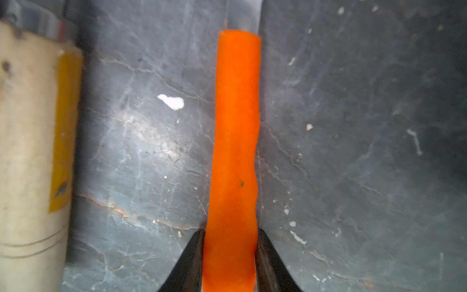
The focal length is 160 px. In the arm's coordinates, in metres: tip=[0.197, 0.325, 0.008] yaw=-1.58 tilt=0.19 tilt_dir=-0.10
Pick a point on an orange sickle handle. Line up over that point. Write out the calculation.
Orange sickle handle: at (231, 239)
Where the gripper would land: (230, 239)
Gap right in the image ≈ 0.000 m
Gap up in the image ≈ 0.016 m
Image right, in the arm's axes = (cos(yaw), sin(yaw)) = (cos(-1.58), sin(-1.58)) = (-0.009, -1.000)
Image up, in the arm's axes = (-sin(yaw), cos(yaw)) = (1.000, -0.009)
Move = gap right * image right + gap up * image up = 0.000 * (-0.009, -1.000) + 0.016 * (1.000, -0.009) = (0.016, 0.000) m
Target = tip + move = (0.197, 0.325) + (0.016, 0.000) = (0.213, 0.325) m
Distance to move = sqrt(0.016^2 + 0.000^2) = 0.016 m
Lined up before the move (within 0.02 m)? 0.016 < 0.02, so yes
